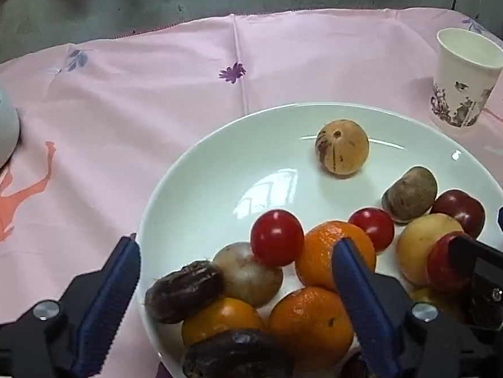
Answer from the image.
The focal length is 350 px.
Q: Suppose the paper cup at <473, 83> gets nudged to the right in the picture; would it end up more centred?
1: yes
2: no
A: 2: no
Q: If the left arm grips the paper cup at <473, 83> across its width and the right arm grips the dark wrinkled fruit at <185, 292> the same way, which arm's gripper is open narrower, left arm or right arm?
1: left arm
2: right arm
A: 2: right arm
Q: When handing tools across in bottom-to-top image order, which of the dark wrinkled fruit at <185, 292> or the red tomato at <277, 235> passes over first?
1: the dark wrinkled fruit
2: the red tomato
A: 1: the dark wrinkled fruit
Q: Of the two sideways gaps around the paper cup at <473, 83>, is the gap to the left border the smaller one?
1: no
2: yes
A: 1: no
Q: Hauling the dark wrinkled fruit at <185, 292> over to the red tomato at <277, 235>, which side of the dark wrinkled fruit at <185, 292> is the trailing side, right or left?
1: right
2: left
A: 2: left
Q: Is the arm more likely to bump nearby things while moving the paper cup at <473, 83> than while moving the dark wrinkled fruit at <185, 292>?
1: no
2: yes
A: 2: yes
